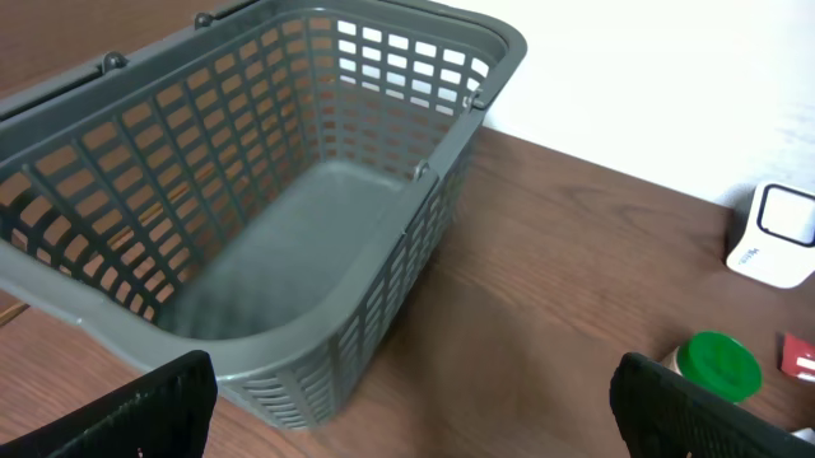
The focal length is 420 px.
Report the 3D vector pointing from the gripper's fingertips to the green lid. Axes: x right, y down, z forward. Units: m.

(0.296, 0.096, 0.300)

